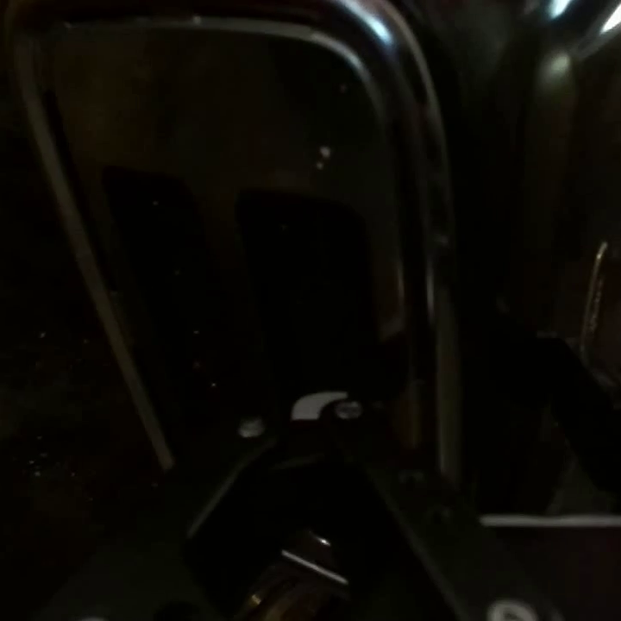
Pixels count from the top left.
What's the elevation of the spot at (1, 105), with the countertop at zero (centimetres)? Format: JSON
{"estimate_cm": 0.0}
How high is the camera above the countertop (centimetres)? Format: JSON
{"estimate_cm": 23.8}
